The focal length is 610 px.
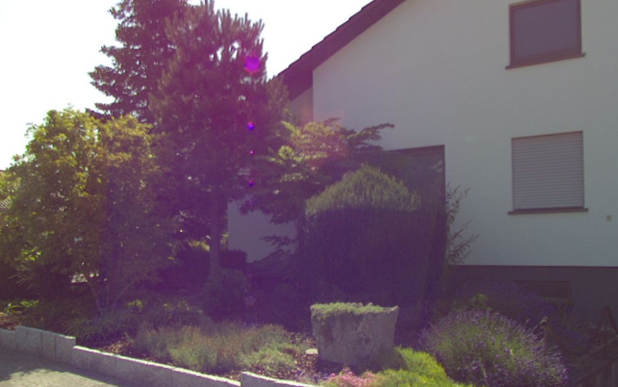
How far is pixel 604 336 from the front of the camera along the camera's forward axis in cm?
808

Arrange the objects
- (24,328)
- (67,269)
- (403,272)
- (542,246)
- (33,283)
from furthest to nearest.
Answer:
(542,246), (33,283), (67,269), (403,272), (24,328)

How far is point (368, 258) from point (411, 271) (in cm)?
73

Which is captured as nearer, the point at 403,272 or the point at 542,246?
the point at 403,272

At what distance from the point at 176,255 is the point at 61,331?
2.99 m

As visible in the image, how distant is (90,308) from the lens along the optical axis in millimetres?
10094

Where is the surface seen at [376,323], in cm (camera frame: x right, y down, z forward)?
(67, 128, 624)

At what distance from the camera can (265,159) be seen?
423 inches

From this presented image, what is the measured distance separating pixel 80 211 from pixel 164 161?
194 cm

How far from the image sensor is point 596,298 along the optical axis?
11516 millimetres

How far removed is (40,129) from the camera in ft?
31.2

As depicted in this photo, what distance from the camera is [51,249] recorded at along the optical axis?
915 cm

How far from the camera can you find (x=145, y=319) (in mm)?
8929

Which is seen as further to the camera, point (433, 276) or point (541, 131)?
point (541, 131)

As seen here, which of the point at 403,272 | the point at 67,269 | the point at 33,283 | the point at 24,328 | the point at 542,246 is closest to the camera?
the point at 24,328

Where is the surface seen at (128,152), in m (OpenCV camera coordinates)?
(-3.09, -0.67, 10.28)

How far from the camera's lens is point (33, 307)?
11.1m

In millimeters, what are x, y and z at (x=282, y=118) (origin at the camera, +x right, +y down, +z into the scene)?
(-528, -1411, 12057)

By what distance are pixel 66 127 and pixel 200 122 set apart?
2.73 metres

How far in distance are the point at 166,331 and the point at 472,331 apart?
393 cm

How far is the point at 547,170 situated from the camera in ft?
39.8

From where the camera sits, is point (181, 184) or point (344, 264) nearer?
point (344, 264)

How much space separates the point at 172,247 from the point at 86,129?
100 inches
